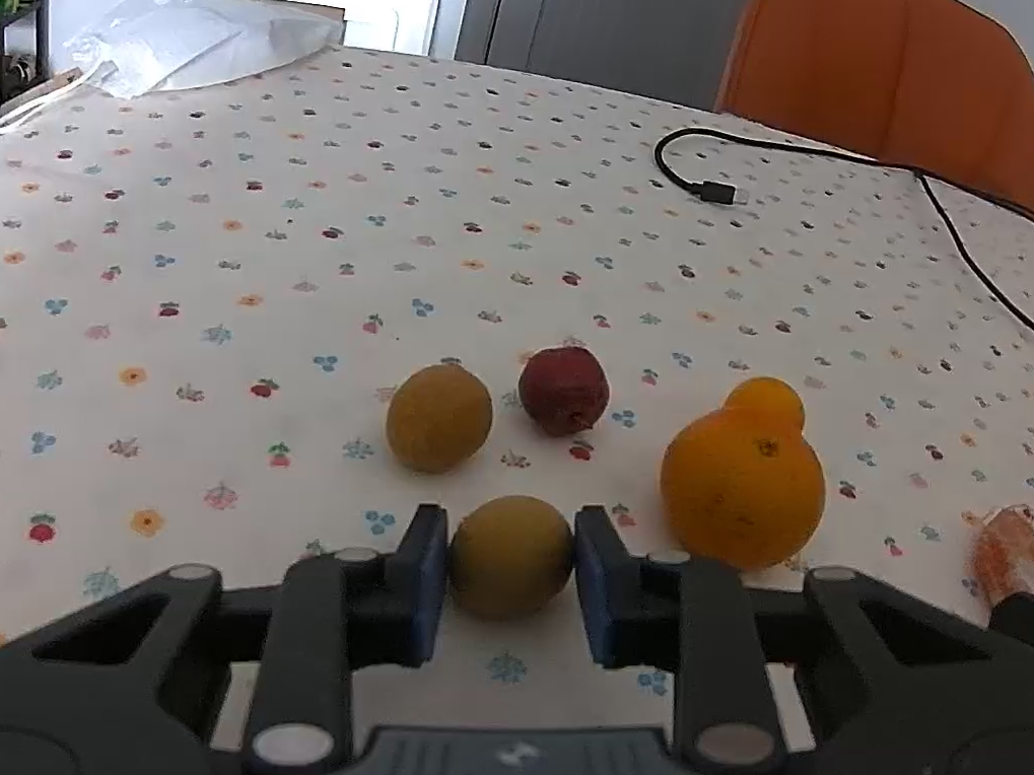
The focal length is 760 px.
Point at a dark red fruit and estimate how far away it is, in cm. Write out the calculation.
Pixel: (563, 391)
Endpoints: (546, 347), (579, 434)
Apparent size = sqrt((579 - 546)^2 + (434 - 347)^2) = 93 px
Actual size: about 2.5 cm
Distance = focal length * actual size / apparent size = 760 * 2.5 / 93 = 20.4 cm
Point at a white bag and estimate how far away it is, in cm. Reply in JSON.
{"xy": [191, 39], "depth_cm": 33.2}
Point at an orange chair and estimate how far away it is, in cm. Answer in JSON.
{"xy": [896, 74], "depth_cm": 72.5}
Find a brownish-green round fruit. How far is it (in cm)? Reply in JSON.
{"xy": [510, 553], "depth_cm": 13.8}
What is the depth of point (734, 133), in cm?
48.7
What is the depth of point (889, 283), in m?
0.351
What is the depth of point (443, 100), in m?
0.401
